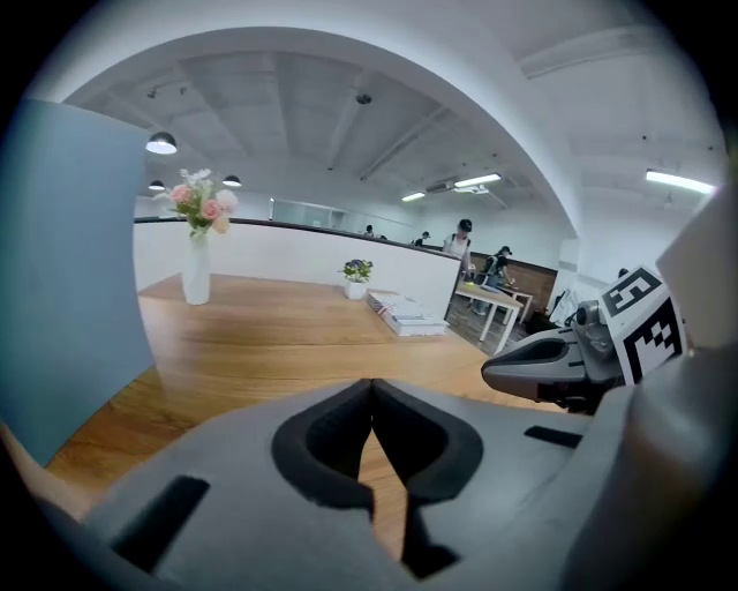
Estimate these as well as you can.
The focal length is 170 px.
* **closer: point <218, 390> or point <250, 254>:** point <218, 390>
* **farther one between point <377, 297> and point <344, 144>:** point <344, 144>
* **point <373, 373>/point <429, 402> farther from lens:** point <373, 373>
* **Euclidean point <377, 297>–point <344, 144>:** 495.8 cm
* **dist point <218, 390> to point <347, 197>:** 615.9 cm
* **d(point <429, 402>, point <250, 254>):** 76.9 cm
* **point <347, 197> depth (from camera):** 535.6 cm
